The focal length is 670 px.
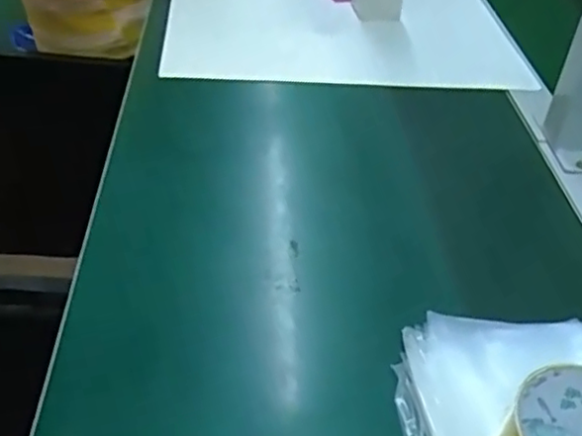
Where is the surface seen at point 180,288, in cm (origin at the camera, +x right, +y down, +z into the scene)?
(-13.1, 8.4, 81.9)

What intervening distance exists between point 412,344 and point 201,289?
17.14 inches

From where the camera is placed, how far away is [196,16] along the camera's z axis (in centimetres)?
81.3

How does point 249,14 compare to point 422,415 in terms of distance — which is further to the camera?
point 249,14

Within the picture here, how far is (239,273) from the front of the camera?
2.724 feet

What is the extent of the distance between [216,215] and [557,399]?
0.493m

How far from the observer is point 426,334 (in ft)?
1.465

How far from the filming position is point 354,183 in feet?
2.559

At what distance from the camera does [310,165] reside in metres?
0.784

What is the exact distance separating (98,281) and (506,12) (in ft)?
3.823

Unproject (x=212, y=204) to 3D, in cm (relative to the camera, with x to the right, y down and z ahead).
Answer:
(-9.1, -1.7, 79.2)

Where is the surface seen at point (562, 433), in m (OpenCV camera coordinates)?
(0.163, 0.129, 0.396)

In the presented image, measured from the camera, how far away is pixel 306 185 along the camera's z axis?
78.6cm

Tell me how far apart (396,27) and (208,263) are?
1.248ft

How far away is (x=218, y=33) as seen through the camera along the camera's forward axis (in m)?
0.823

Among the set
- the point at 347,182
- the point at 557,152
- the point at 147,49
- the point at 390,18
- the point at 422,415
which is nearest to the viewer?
the point at 422,415

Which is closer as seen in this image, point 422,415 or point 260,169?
point 422,415

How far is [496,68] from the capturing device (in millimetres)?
1376

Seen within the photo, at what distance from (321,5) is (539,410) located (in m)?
0.599

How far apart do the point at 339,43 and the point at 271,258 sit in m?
0.284

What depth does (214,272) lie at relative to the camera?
0.822 meters

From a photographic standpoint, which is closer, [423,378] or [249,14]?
[423,378]

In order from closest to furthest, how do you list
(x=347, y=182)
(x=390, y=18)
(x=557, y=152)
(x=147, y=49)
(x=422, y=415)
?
(x=422, y=415)
(x=557, y=152)
(x=147, y=49)
(x=347, y=182)
(x=390, y=18)
